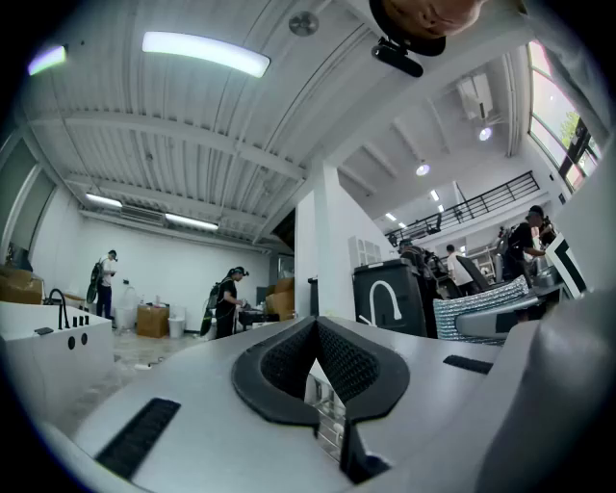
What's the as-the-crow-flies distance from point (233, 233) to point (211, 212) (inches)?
About 43.1 inches
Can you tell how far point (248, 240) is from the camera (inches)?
About 157.3 inches
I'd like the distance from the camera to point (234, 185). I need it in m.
About 2.317 meters
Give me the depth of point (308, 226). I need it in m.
About 2.394 meters
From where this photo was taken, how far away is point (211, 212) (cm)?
About 266.5 centimeters
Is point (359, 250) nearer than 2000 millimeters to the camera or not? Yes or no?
No
